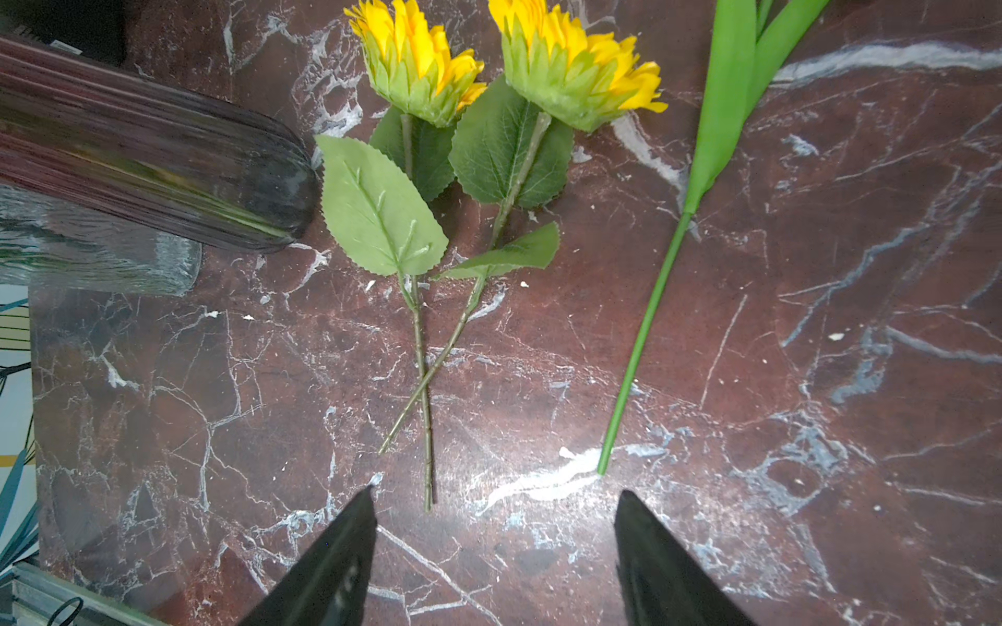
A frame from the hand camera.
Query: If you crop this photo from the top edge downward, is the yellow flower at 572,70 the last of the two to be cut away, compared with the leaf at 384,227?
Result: no
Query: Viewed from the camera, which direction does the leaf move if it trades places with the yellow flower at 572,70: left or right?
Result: right
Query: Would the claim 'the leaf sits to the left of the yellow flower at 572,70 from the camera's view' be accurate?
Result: yes
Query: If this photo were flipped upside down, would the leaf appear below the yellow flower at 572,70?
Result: no
